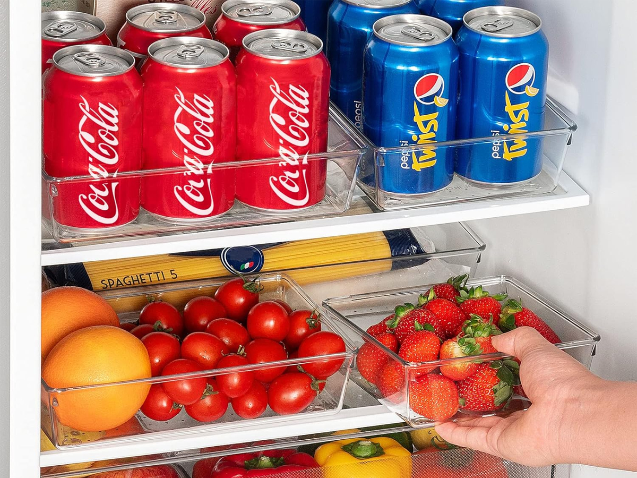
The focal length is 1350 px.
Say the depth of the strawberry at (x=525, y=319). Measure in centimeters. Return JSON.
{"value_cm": 98.2}
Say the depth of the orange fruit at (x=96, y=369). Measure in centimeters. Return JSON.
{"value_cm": 89.9}
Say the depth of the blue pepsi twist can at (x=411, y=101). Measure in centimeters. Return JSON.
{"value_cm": 90.4}
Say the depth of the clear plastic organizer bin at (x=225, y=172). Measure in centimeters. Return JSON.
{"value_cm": 88.6}
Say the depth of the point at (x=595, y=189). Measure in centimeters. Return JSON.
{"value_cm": 96.3}
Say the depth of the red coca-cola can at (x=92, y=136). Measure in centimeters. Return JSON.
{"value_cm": 84.3}
